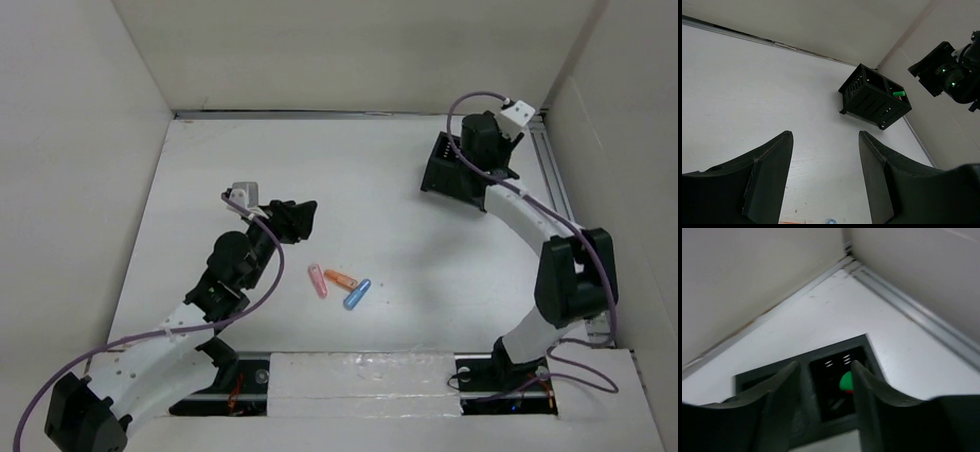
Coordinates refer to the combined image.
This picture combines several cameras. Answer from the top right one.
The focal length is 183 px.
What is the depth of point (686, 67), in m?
0.385
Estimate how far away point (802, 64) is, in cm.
61.5
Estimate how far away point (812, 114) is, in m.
0.505
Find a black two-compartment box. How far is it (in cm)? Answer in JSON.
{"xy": [868, 100], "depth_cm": 53.3}
